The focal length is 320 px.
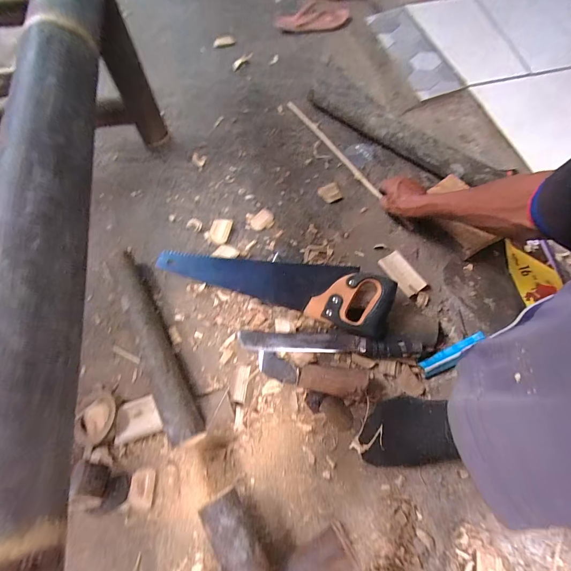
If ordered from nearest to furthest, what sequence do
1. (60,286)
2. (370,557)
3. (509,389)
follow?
(509,389) → (60,286) → (370,557)

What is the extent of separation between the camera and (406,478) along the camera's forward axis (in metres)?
0.507

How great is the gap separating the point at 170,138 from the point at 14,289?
690mm

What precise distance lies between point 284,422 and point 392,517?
0.701 feet

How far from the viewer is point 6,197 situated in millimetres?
253

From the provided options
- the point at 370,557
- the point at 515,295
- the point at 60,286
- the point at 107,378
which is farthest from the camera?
the point at 515,295

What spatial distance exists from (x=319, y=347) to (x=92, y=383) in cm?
40.7

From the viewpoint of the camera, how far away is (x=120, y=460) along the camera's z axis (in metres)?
0.507

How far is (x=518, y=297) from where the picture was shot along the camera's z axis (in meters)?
0.626

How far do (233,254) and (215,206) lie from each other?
0.457ft

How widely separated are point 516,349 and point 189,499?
0.510 m

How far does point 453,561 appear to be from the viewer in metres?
0.475

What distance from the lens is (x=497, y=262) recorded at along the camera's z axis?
0.662 metres

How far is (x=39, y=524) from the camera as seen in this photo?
18.8cm

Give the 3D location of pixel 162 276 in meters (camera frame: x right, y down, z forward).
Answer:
(-0.250, -0.019, 0.651)

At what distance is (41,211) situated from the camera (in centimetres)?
26.0

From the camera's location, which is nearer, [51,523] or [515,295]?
[51,523]

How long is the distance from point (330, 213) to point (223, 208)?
0.242 meters

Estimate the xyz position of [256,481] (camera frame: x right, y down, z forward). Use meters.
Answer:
(-0.045, 0.310, 0.508)

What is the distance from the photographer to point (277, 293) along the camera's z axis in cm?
62.7

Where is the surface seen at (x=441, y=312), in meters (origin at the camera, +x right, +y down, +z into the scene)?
(0.304, 0.053, 0.627)

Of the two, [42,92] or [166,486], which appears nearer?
[42,92]

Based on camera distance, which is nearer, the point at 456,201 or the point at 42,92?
the point at 42,92
